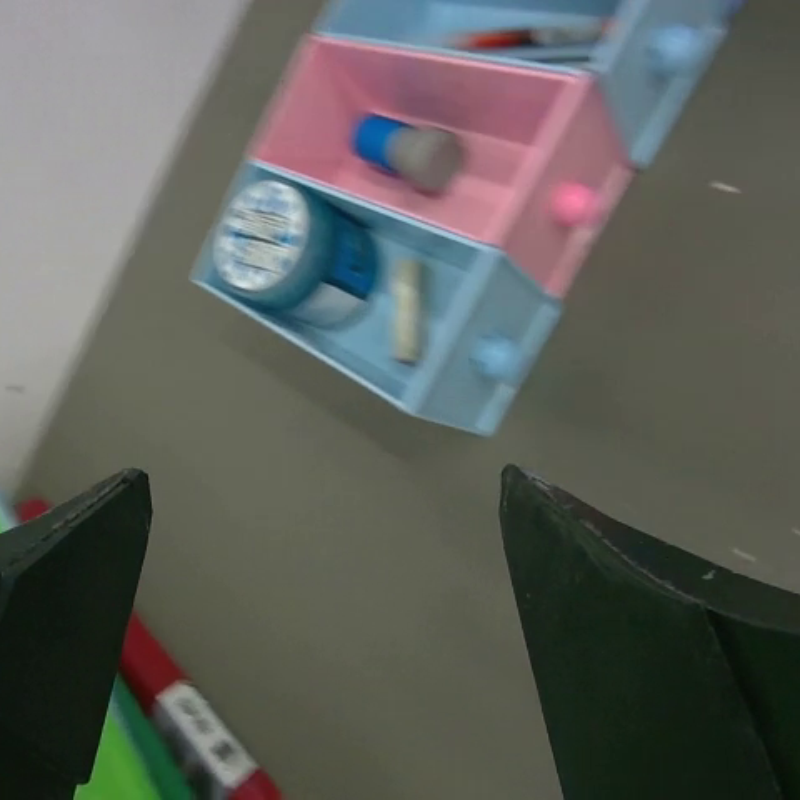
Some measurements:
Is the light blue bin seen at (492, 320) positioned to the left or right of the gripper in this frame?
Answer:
right
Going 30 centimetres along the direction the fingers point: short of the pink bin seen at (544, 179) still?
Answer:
no
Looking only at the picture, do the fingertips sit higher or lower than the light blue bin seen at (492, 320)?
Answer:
lower
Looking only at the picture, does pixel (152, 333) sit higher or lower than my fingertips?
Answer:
higher
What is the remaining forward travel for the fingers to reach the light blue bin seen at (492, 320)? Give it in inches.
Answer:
roughly 4.9 inches
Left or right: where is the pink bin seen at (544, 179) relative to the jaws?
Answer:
right
